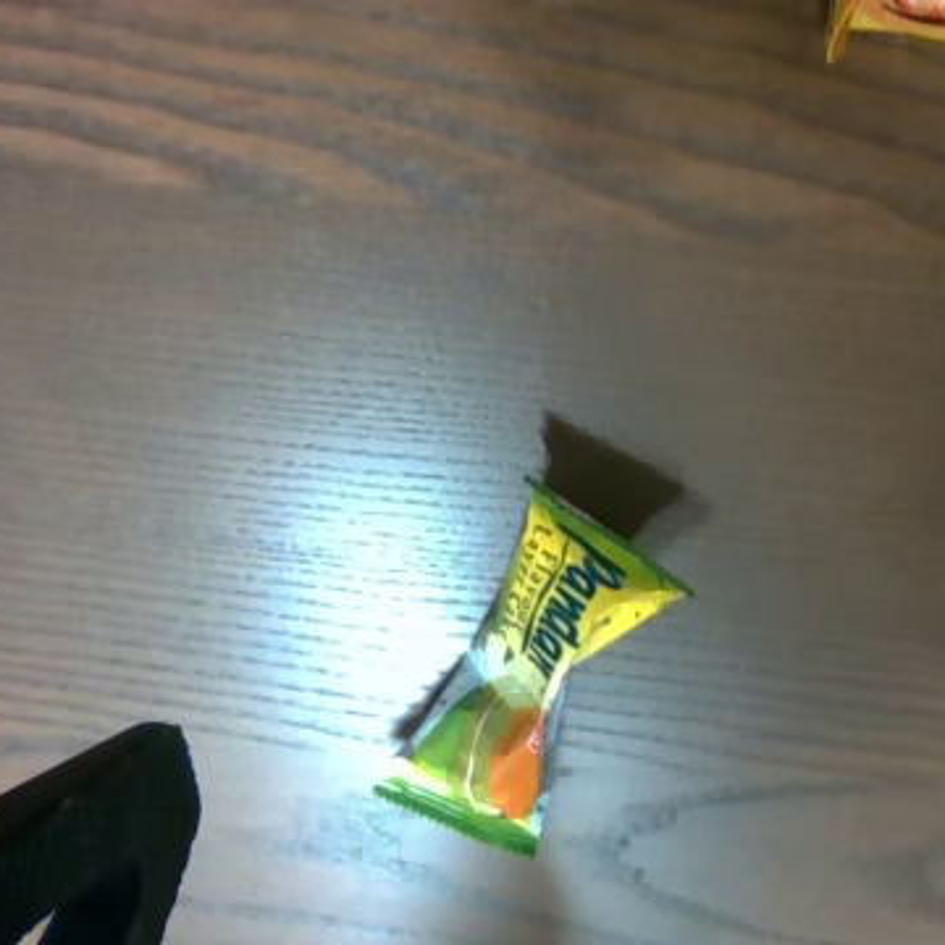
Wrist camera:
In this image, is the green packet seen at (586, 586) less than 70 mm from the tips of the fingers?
No.
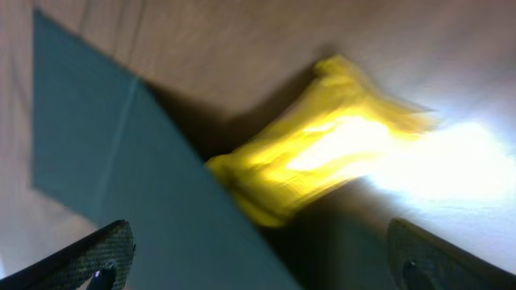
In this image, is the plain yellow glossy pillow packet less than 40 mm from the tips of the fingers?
No.
